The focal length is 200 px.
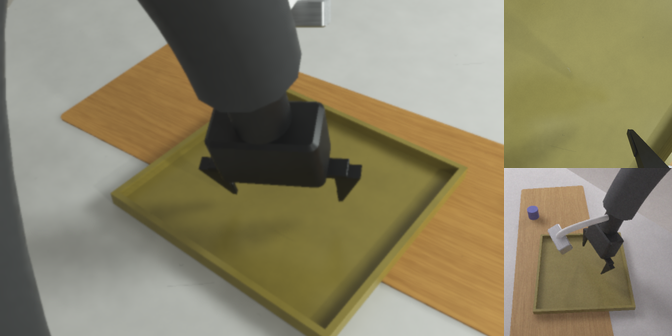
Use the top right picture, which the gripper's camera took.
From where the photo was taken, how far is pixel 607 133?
183mm

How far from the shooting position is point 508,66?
14.2 cm

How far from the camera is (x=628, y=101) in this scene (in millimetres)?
176

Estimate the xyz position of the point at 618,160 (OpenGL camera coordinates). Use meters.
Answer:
(0.028, -0.072, -0.197)

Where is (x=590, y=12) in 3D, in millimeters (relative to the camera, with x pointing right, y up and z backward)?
(2, 50, -143)

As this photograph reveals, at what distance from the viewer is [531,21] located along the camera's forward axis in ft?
0.442

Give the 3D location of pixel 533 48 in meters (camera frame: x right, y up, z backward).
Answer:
(-0.039, 0.026, -0.141)

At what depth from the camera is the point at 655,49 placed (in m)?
0.164

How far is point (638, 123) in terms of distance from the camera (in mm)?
187

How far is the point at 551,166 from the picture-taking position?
182mm

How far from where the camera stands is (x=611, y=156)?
19.3 cm

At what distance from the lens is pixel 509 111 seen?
15.4 cm

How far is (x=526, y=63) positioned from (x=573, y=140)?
0.079 meters

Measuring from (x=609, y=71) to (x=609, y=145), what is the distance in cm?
7.0

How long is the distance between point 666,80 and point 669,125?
0.148ft
